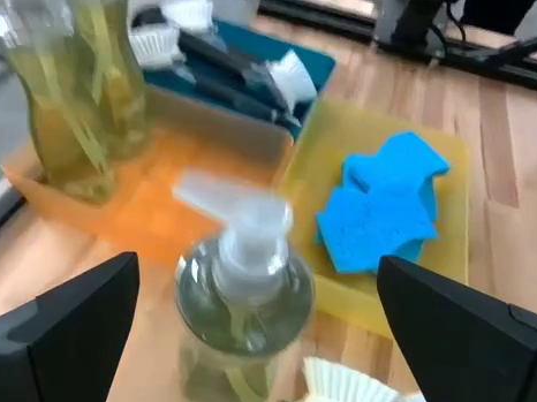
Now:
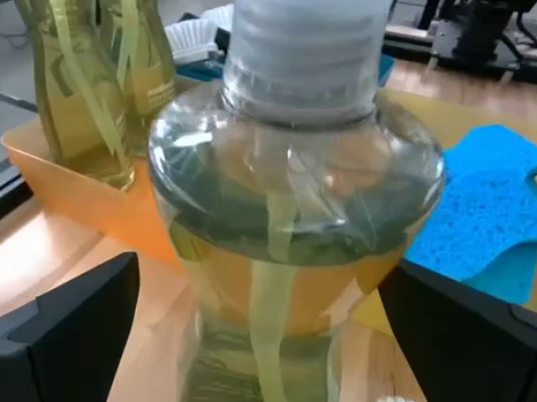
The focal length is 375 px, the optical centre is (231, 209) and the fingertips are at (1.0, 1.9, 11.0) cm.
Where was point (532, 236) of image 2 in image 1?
[417, 235]
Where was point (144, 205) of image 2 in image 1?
[124, 214]
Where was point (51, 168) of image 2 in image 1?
[46, 191]
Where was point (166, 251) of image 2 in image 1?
[151, 251]
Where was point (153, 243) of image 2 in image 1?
[139, 244]
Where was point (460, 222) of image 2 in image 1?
[372, 225]
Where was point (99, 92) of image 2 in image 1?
[82, 120]
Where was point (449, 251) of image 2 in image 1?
[362, 248]
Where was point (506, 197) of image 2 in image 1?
[404, 205]
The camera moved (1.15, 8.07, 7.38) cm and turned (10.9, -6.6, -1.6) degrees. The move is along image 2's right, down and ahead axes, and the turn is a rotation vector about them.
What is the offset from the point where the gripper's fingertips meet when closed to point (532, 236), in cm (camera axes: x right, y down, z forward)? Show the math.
Same point in image 1: (417, 235)
Lens distortion: small
With the camera's turn undone = (417, 235) rotated by (-10.9, 6.6, 1.6) degrees = (480, 320)
Parallax in y = 320 - 236 = 84 px
Pixels from centre = 320 - 209 = 111 px
Depth = (focal length × move down - pixels from centre × move ahead) / parallax = (375 × 8.07 - 111 × 7.38) / 84 = (3026.25 - 819.18) / 84 = 2207.07 / 84 = 26.3 cm
Right of the camera ≈ 21.5 cm
Down from the camera ≈ 2.0 cm
Offset = (right, down, depth) - fingertips = (21.5, 2.0, 26.3) - (1.0, 1.9, 11.0) = (20.5, 0.1, 15.3) cm
Would the fingertips close on that exact spot? no
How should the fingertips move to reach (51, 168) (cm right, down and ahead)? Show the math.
Same point in image 1: (46, 191)
Lens distortion: small
With the camera's turn undone = (46, 191) rotated by (-10.9, 6.6, 1.6) degrees = (96, 258)
Parallax in y = 258 - 168 = 90 px
Pixels from centre = 258 - 209 = 49 px
Depth = (focal length × move down - pixels from centre × move ahead) / parallax = (375 × 8.07 - 49 × 7.38) / 90 = (3026.25 - 361.62) / 90 = 2664.63 / 90 = 29.6 cm
Right of the camera ≈ -14.4 cm
Down from the camera ≈ -3.2 cm
Offset = (right, down, depth) - fingertips = (-14.4, -3.2, 29.6) - (1.0, 1.9, 11.0) = (-15.4, -5.1, 18.6) cm
Would the fingertips close on that exact spot? no
